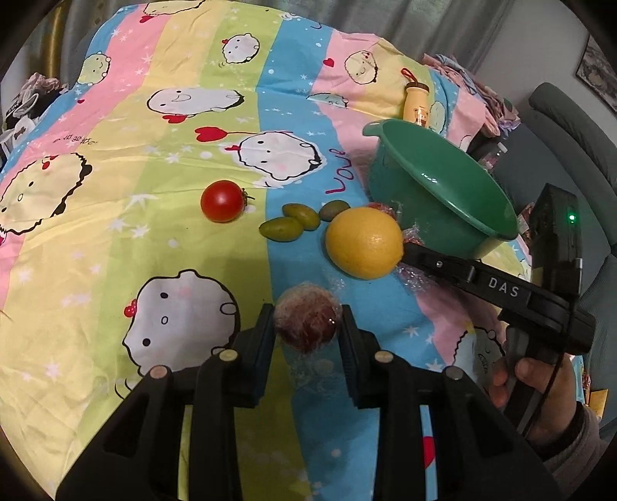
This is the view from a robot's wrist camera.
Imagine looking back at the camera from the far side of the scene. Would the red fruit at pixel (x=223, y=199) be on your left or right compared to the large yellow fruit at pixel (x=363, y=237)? right
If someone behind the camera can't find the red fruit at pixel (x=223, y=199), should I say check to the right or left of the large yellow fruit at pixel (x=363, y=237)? left
